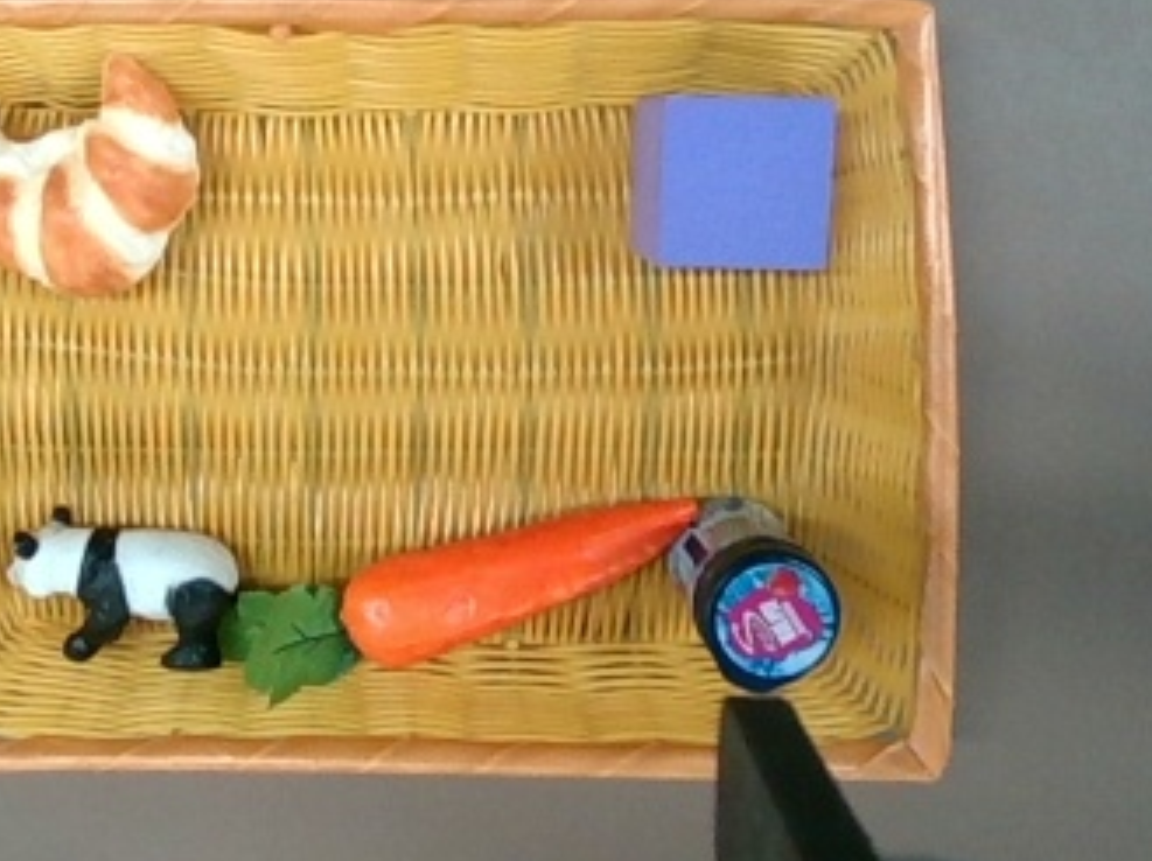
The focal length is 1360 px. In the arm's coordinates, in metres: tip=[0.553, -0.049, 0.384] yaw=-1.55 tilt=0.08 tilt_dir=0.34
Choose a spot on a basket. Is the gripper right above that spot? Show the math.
Basket: pixel (404, 337)
Spot straight below the gripper: (403, 404)
Error right in the image ≈ 0.002 m
Error up in the image ≈ 0.027 m
Image right, in the arm's axes = (cos(yaw), sin(yaw)) = (cos(-1.55), sin(-1.55)) = (0.021, -1.000)
Image up, in the arm's axes = (-sin(yaw), cos(yaw)) = (1.000, 0.021)
Move = error right · image right + error up · image up = 0.002 · (0.021, -1.000) + 0.027 · (1.000, 0.021) = (0.027, -0.001) m
Goal = tip + move = (0.553, -0.049) + (0.027, -0.001) = (0.580, -0.050) m
Distance to move = √(0.027² + (-0.001)²) = 0.027 m
Lined up (within 0.02 m)? 0.027 ≥ 0.02, so no
